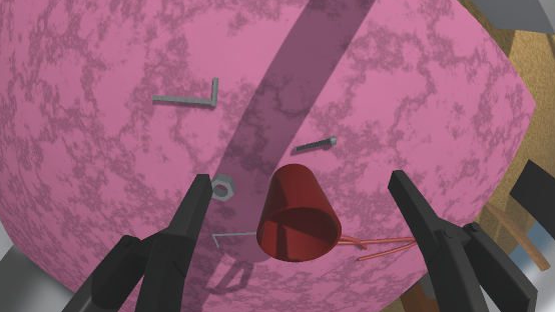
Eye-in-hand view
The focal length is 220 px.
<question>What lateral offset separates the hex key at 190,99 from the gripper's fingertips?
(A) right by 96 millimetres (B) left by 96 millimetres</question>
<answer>(B) left by 96 millimetres</answer>
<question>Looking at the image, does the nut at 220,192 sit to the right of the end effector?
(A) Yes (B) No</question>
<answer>(B) No</answer>
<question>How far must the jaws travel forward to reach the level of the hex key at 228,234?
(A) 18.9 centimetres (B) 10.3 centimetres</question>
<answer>(B) 10.3 centimetres</answer>
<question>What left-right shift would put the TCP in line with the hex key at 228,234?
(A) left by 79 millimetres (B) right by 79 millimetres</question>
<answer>(A) left by 79 millimetres</answer>
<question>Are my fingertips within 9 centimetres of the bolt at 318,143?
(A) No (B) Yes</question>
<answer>(A) No</answer>
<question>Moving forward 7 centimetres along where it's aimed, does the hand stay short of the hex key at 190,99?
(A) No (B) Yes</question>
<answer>(B) Yes</answer>
